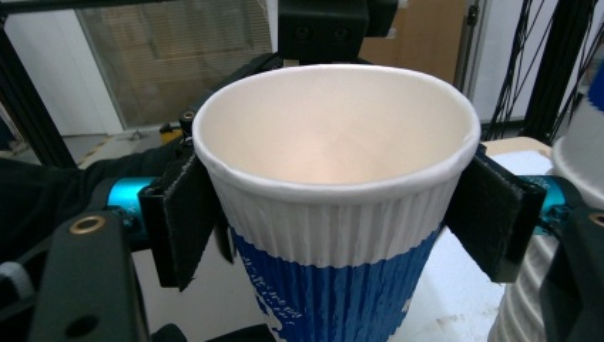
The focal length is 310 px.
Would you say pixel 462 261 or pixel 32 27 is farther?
pixel 32 27

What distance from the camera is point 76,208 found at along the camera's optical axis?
32.1 centimetres

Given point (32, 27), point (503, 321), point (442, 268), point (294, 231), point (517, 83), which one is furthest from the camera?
point (32, 27)

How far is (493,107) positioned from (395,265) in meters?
2.36

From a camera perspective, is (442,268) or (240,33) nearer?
(442,268)

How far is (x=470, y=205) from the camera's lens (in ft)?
0.27

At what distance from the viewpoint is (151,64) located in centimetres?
239.2

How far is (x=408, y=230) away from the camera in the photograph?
2.69 inches

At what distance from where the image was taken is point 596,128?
0.292 ft

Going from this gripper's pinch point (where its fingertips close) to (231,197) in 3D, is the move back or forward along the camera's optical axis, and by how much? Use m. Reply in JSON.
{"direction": "back", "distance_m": 0.042}

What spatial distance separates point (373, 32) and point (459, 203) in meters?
0.11

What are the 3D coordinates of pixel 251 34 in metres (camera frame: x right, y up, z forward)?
(-0.395, 1.068, 2.433)

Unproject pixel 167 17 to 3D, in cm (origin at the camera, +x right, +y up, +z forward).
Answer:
(-98.8, 112.5, 226.6)

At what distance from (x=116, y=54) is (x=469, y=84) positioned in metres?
2.52

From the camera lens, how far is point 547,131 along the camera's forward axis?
138.8 centimetres

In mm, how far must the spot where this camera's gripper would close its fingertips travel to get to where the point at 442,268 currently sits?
355

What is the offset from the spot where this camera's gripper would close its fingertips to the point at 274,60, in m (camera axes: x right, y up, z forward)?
(-0.023, 0.064, 0.048)

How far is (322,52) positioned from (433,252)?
1.194 feet

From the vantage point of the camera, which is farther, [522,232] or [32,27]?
[32,27]

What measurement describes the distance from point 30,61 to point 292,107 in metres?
2.97

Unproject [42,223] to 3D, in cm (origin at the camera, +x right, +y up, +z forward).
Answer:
(-26.0, -5.3, 30.8)

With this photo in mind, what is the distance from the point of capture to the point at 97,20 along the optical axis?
2.20 m

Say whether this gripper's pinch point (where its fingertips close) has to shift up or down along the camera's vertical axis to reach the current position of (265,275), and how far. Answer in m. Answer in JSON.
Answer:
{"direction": "down", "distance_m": 0.022}

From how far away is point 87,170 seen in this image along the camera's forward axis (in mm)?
332

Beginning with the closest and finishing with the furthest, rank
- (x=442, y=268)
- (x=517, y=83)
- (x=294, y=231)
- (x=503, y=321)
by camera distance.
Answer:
1. (x=294, y=231)
2. (x=503, y=321)
3. (x=442, y=268)
4. (x=517, y=83)

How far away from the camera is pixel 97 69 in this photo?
2.33 meters

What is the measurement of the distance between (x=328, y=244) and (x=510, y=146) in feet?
2.47
